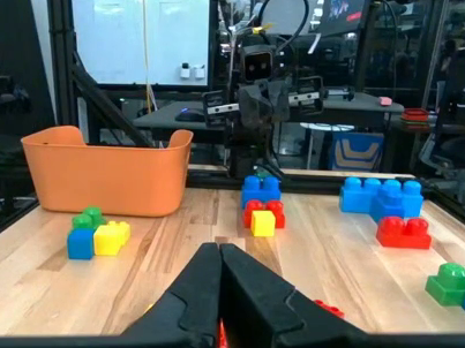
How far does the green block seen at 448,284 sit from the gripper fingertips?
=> 40.8 cm
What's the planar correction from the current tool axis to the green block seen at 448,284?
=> right 27.2 cm, down 17.7 cm
